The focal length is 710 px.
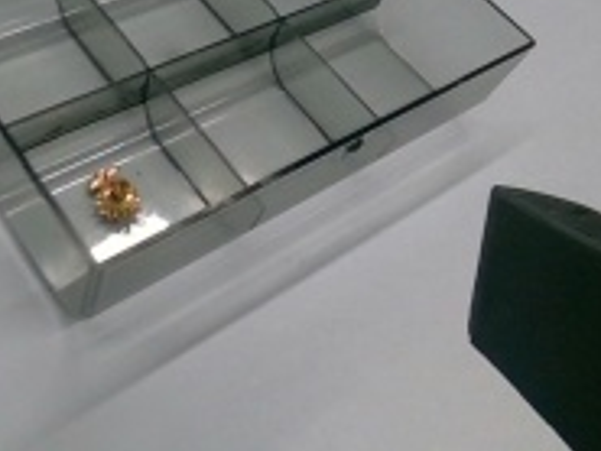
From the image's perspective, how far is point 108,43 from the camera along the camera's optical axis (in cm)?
23.6

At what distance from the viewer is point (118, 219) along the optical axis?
220mm

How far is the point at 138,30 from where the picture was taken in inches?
10.45

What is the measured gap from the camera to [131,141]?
237 mm

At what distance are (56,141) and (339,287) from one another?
0.106 m

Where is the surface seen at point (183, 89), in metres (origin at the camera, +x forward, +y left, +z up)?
(0.253, 0.043, 0.050)

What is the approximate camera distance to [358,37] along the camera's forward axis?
29.7 cm

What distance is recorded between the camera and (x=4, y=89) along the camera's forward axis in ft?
0.759

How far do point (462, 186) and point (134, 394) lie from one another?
0.489 feet

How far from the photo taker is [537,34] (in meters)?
0.347

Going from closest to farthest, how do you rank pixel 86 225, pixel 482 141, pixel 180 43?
1. pixel 86 225
2. pixel 180 43
3. pixel 482 141

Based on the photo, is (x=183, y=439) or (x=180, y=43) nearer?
(x=183, y=439)

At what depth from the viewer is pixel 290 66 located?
265mm

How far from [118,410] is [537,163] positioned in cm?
19.4

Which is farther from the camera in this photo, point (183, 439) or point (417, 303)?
point (417, 303)

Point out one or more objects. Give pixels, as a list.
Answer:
- smoky clear compartment box [238,43]

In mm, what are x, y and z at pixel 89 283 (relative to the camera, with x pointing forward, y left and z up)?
(172, 53, -15)

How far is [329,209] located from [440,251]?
41 millimetres
